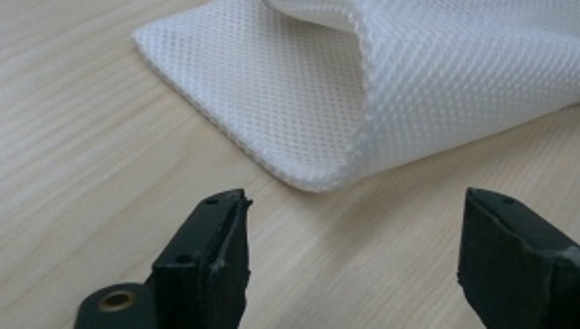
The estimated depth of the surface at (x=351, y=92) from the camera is 8.4 in.
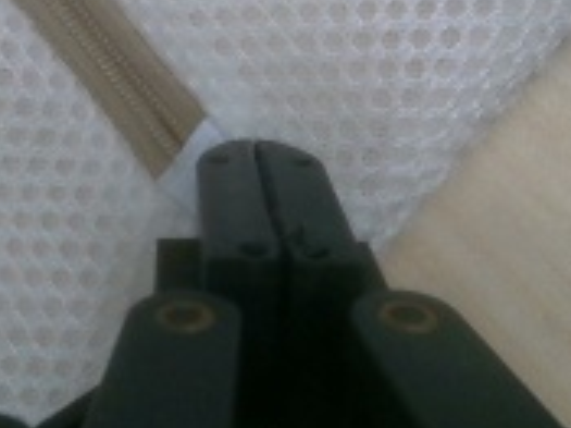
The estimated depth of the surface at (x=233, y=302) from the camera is 2.8 in.
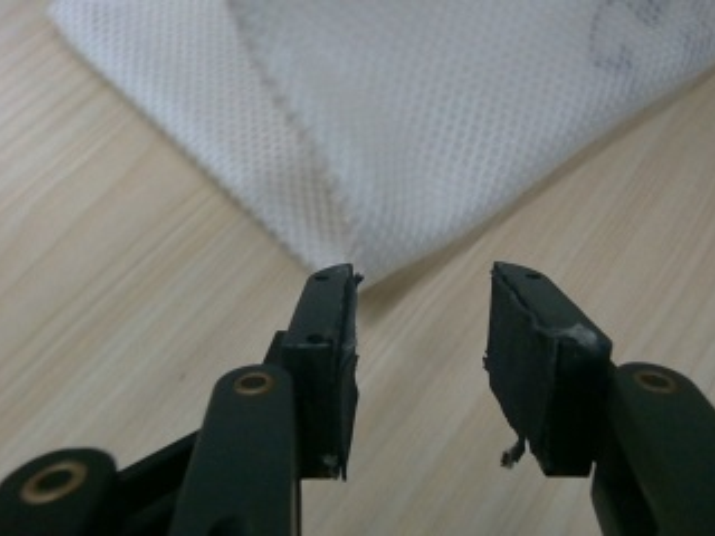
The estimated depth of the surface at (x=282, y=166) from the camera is 7.1 in.
